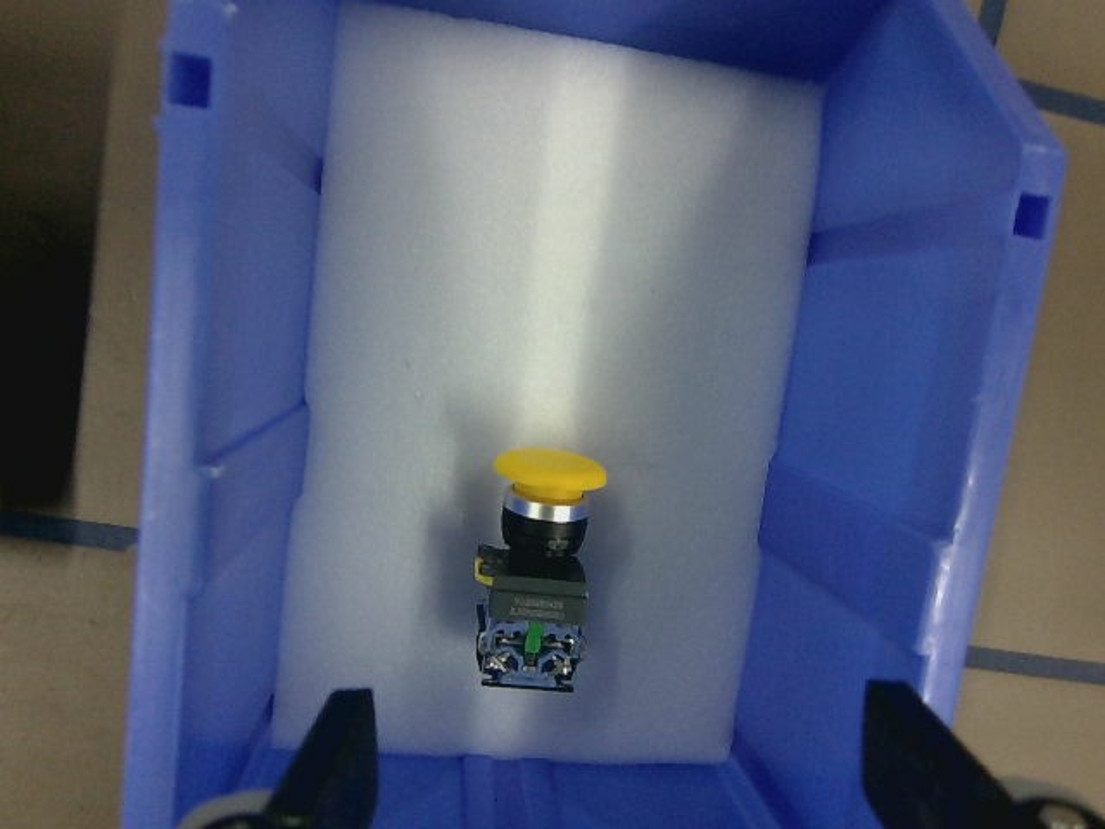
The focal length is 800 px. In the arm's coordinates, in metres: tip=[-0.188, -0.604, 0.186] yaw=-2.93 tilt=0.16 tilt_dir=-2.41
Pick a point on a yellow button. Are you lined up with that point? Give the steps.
Yellow button: pixel (544, 560)
Where the gripper would land: (546, 577)
Gap right in the picture ≈ 0.000 m
Gap up in the picture ≈ 0.005 m
Picture right, in the arm's axes = (cos(yaw), sin(yaw)) = (cos(-2.93), sin(-2.93)) = (-0.978, -0.210)
Picture up, in the arm's axes = (-sin(yaw), cos(yaw)) = (0.210, -0.978)
Move = gap right × picture right + gap up × picture up = 0.000 × (-0.978, -0.210) + 0.005 × (0.210, -0.978) = (0.001, -0.005) m
New position = tip + move = (-0.188, -0.604) + (0.001, -0.005) = (-0.187, -0.609) m
Distance to move = √(0.001² + (-0.005)²) = 0.005 m
Lined up (within 0.02 m)? 0.005 < 0.02, so yes
